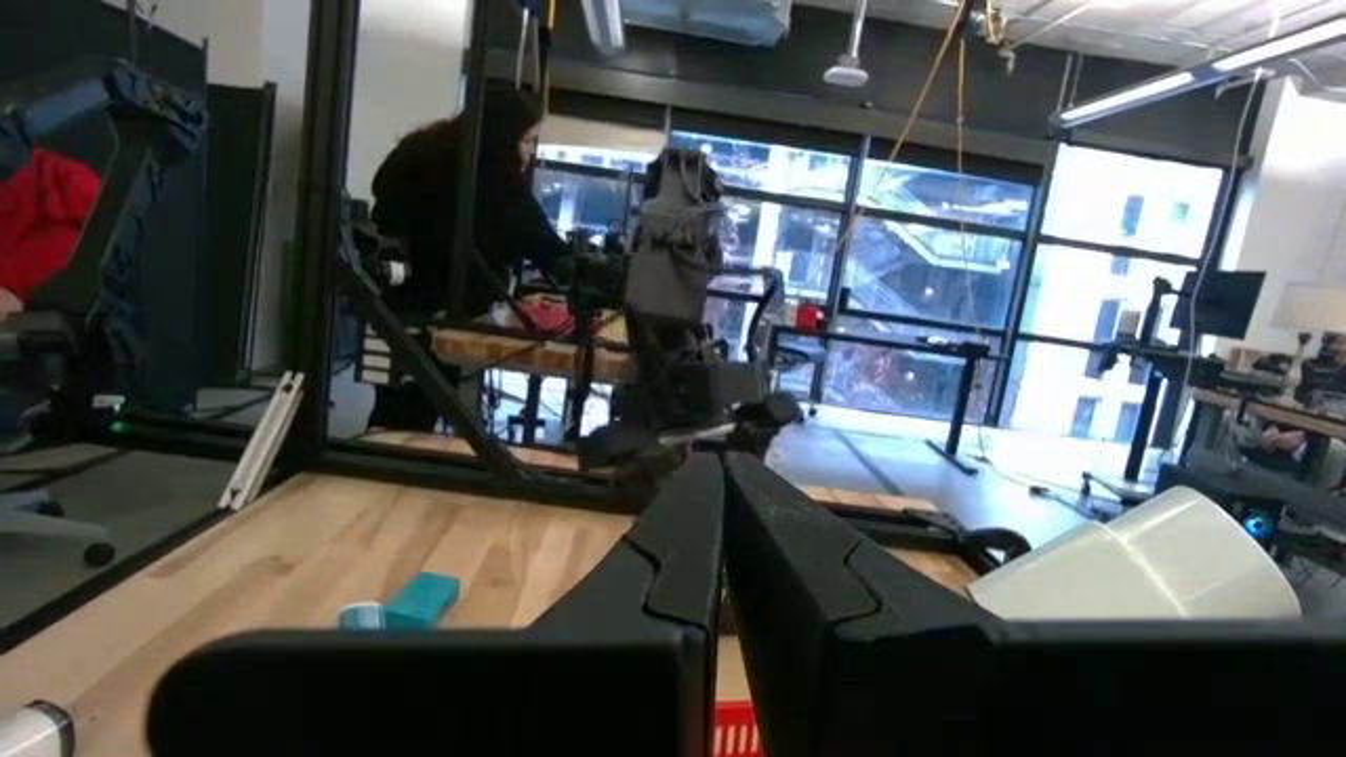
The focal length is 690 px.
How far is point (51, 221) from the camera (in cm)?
189.4
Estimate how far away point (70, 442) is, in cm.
72.5
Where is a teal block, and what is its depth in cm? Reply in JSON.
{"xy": [427, 596], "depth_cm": 49.9}
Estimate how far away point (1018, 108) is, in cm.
431.1
